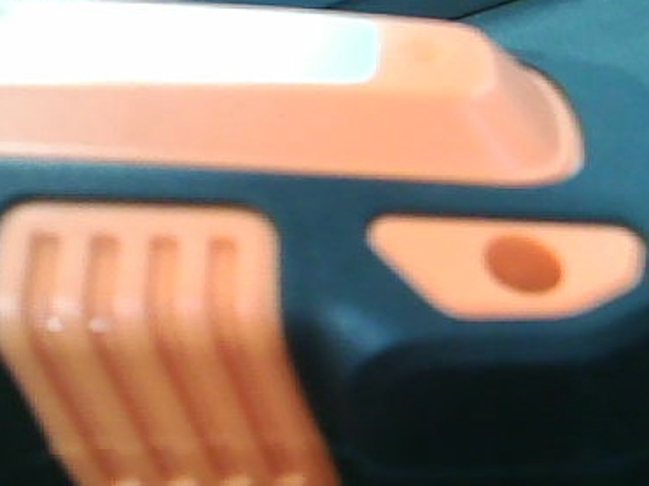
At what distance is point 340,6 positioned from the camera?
0.68 metres

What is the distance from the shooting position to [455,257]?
6.1cm

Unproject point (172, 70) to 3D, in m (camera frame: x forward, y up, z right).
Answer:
(0.074, 0.015, -0.013)

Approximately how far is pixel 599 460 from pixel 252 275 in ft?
0.12

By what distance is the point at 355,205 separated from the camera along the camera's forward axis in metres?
0.06

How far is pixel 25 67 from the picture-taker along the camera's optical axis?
75 millimetres

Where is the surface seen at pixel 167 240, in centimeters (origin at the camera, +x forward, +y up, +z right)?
(6.2, 0.0, -1.1)

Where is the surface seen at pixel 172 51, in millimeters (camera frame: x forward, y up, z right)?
(78, 17, -13)

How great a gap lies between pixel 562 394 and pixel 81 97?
0.146 feet

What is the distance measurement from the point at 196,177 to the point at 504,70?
0.03m

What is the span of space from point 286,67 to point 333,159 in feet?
0.04

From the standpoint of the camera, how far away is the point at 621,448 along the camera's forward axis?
60 mm

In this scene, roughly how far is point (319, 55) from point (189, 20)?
0.02 metres

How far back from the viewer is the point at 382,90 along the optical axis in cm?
7.2

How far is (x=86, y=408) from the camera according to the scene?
63mm

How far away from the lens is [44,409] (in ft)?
0.21

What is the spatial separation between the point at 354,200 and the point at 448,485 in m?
0.03

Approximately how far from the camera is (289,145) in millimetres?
67
